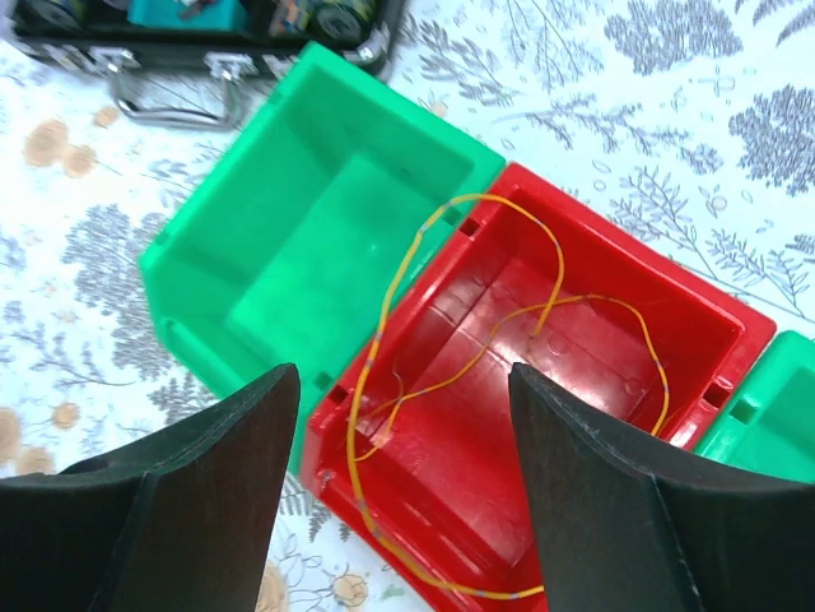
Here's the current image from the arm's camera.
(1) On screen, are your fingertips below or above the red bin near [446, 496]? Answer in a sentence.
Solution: The fingertips appear above the red bin near [446, 496] in the photo.
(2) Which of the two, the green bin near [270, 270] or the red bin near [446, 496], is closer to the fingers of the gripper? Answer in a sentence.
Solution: The red bin is nearest.
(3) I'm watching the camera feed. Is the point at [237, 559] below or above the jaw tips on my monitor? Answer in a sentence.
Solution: The point at [237, 559] appears below the jaw tips in the photo.
